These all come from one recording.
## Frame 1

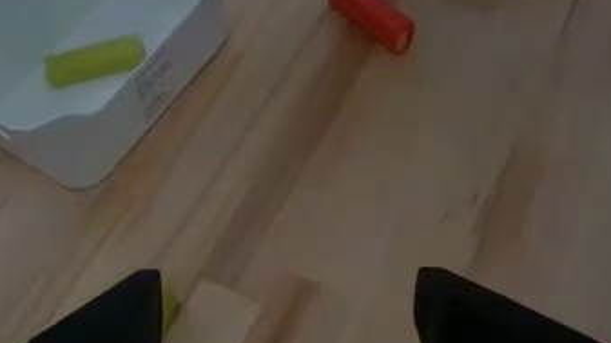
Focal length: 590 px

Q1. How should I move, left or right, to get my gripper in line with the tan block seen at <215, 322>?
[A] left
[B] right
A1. A

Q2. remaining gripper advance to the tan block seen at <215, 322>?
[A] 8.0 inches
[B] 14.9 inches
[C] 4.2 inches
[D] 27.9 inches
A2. A

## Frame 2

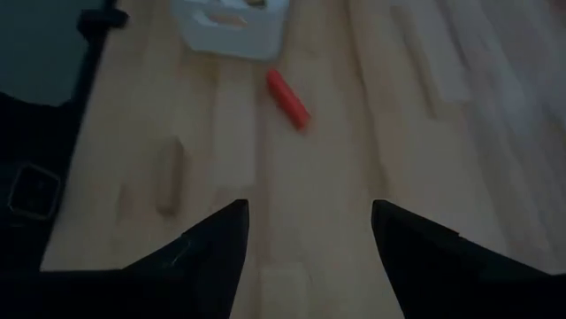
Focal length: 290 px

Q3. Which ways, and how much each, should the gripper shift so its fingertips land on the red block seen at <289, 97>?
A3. left by 0.3 inches, up by 0.3 inches, forward by 9.2 inches

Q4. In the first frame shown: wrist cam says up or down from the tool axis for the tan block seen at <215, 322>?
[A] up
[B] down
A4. B

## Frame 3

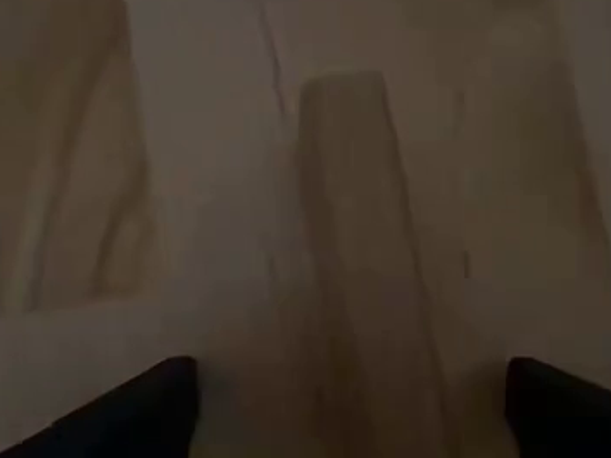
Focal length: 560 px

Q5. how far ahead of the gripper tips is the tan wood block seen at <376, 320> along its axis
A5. 0.5 inches

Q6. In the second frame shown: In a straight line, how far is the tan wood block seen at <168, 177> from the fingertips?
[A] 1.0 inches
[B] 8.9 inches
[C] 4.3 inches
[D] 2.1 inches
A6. B

